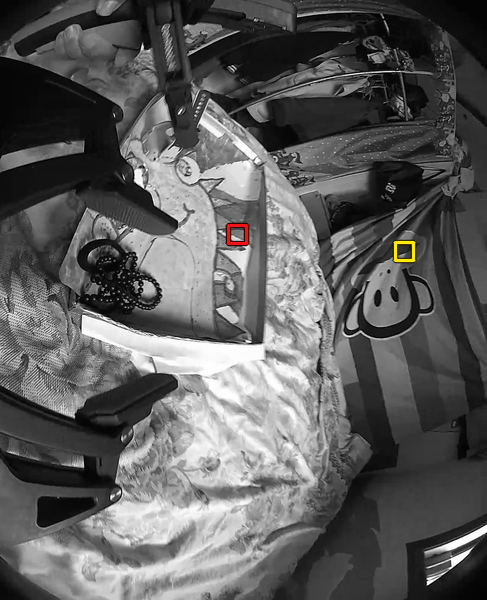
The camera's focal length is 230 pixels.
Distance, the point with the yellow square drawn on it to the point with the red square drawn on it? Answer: Best guess: 1.414 m.
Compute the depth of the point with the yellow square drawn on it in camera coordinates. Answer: It's 1.185 m away.
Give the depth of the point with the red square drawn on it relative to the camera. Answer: About 0.346 m from the camera.
